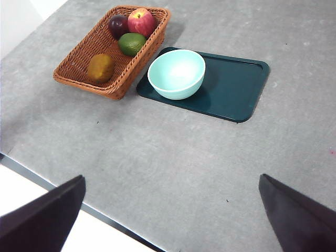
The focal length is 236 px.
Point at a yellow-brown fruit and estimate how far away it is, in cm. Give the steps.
Pixel: (101, 66)
Opposite edges: (100, 54), (100, 83)
Apparent size = 83 - 54 = 29 px
True size: about 6.9 cm
Depth = focal length * true size / apparent size = 236 * 6.9 / 29 = 56.2 cm
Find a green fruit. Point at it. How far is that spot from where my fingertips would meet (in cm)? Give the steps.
Where the fingertips would meet: at (173, 182), depth: about 12.3 cm
Green fruit: at (131, 43), depth: about 56.9 cm
Ahead = object depth - fingertip depth = 56.9 - 12.3 = 44.6 cm
Right of the fingertips: about -9.7 cm
Down from the fingertips: about -22.5 cm
Straight-line distance = sqrt(ahead^2 + right^2 + down^2) = sqrt(44.6^2 + (-9.7)^2 + (-22.5)^2) = 50.9 cm
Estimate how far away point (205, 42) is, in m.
0.597
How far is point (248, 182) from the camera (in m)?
0.389
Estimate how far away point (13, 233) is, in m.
0.075
